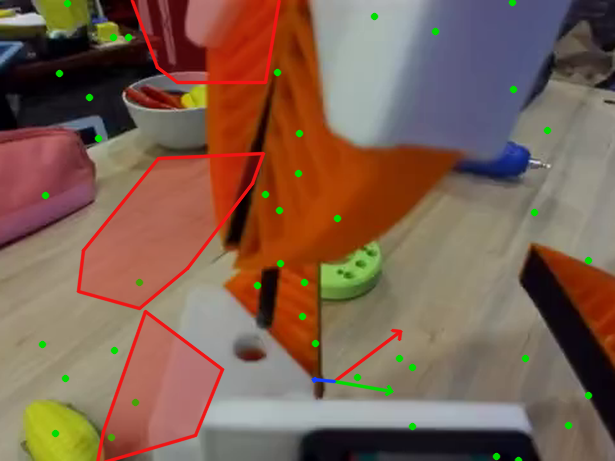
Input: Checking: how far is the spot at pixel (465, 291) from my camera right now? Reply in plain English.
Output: The camera's distance to the spot at pixel (465, 291) comes out to 41.4 cm.
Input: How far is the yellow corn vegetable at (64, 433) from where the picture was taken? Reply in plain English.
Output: Relative to the camera, the yellow corn vegetable at (64, 433) sits at a depth of 27.6 cm.
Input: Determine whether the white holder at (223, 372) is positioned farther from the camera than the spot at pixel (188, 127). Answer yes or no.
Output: No
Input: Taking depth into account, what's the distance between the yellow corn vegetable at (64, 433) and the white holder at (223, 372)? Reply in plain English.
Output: A straight line from the yellow corn vegetable at (64, 433) to the white holder at (223, 372) would be 22.0 cm long.
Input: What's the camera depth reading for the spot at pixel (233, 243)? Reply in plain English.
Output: The spot at pixel (233, 243) has a depth from the camera of 14.7 cm.
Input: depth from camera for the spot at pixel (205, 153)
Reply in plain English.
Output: The spot at pixel (205, 153) sits 64.1 cm from the camera.
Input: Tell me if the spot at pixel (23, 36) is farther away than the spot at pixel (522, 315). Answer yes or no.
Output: Yes
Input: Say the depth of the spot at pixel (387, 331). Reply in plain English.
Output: The depth of the spot at pixel (387, 331) is 37.9 cm.
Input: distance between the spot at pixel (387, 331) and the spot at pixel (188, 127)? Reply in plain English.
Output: The straight-line distance between the spot at pixel (387, 331) and the spot at pixel (188, 127) is 37.5 cm.
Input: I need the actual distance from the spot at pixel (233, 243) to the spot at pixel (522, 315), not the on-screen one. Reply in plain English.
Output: The vector from the spot at pixel (233, 243) to the spot at pixel (522, 315) has a length of 32.4 cm.
